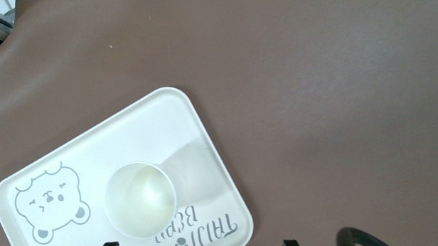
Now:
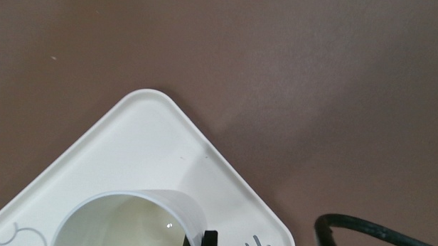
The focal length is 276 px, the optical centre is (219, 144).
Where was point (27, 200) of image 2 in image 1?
[71, 148]
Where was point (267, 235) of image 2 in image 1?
[236, 216]
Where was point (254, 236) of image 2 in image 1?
[226, 214]
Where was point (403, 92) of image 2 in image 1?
[369, 135]
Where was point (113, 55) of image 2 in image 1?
[154, 55]
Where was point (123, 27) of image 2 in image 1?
[166, 34]
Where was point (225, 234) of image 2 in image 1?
[205, 208]
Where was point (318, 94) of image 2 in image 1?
[301, 121]
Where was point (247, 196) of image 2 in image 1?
[227, 184]
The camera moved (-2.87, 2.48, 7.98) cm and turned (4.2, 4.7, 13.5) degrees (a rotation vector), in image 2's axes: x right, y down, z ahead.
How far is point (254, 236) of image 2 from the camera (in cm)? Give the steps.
Same point in image 1: (226, 214)
Lens distortion: small
With the camera's turn undone = (226, 214) rotated by (-4.2, -4.7, -13.5) degrees = (222, 235)
Disparity in x = 222 − 254 = -32 px
Pixels from centre = 222 − 219 = 3 px
Depth = (focal length × move right − pixels from centre × move ahead) / disparity = (276 × (-2.87) − 3 × 7.98) / (-32) = (-792.12 − 23.94) / (-32) = -816.06 / (-32) = 25.5 cm
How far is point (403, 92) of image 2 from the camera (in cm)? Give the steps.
Same point in image 1: (369, 135)
Lens distortion: small
With the camera's turn undone = (369, 135) rotated by (-4.2, -4.7, -13.5) degrees = (337, 124)
Disparity in x = 337 − 403 = -66 px
Pixels from centre = 337 − 219 = 118 px
Depth = (focal length × move right − pixels from centre × move ahead) / disparity = (276 × (-2.87) − 118 × 7.98) / (-66) = (-792.12 − 941.64) / (-66) = -1733.76 / (-66) = 26.3 cm
